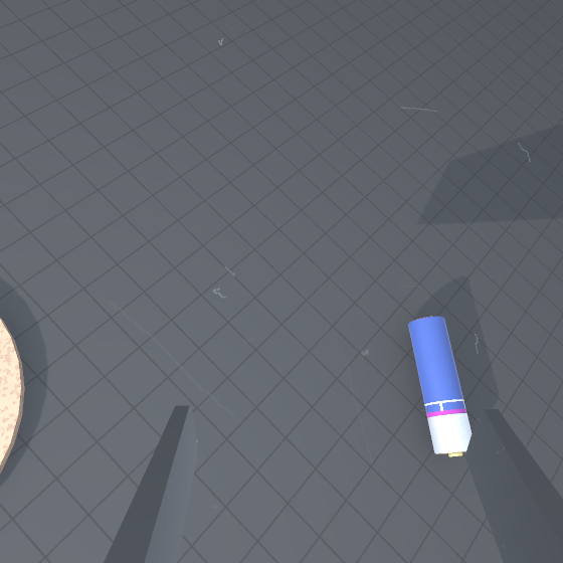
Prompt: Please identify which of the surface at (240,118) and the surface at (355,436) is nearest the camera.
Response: the surface at (355,436)

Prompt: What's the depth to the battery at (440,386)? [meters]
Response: 0.166 metres

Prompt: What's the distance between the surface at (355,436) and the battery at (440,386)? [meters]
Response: 0.037 metres

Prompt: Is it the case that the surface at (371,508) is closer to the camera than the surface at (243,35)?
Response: yes

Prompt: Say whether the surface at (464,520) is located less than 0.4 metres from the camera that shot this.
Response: yes

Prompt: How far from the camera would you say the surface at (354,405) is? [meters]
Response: 0.169 metres

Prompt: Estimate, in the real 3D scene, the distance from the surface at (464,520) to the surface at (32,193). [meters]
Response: 0.201 metres

